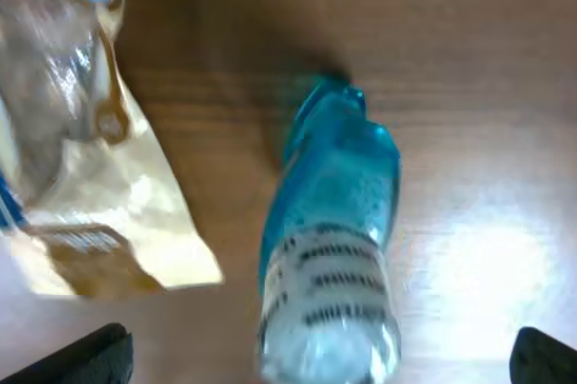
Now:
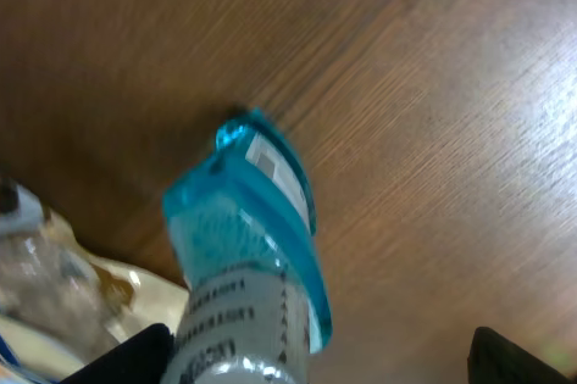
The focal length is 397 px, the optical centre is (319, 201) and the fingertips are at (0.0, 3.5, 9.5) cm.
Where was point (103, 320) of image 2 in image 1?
[66, 131]
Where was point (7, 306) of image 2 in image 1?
out of view
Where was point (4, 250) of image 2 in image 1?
out of view
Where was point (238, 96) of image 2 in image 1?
[354, 66]
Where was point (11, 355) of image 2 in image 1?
out of view
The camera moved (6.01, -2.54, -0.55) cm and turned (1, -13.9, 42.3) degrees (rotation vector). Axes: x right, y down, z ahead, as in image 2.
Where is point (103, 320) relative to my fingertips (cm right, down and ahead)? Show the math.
Match in image 1: (66, 131)
Lens distortion: small
Corrected for the turn = (66, 131) rotated by (-1, 13.9, -42.3) degrees = (197, 281)
Shift in x = 197 - 103 = 94 px
Pixels from centre = 197 - 319 = -122 px
Depth = (focal length * move right - pixels from centre * move ahead) / shift = (397 * 6.01 - (-122) * (-0.55)) / 94 = (2385.97 - 67.1) / 94 = 2318.87 / 94 = 24.7 cm
Right of the camera ≈ -13.6 cm
Down from the camera ≈ 7.4 cm
From the fingertips = (right, down, depth) - fingertips = (-13.6, 7.4, 24.7) - (0.0, 3.5, 9.5) = (-13.6, 3.9, 15.2) cm
Between the fingers? no
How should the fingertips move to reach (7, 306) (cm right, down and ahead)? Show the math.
Match in image 1: out of view, so can't triangulate
Depth by eye ≈ 23.4 cm
Right of the camera ≈ -18.6 cm
Down from the camera ≈ 6.3 cm
From the fingertips = (right, down, depth) - fingertips = (-18.6, 6.3, 23.4) - (0.0, 3.5, 9.5) = (-18.6, 2.8, 13.9) cm
Between the fingers? no
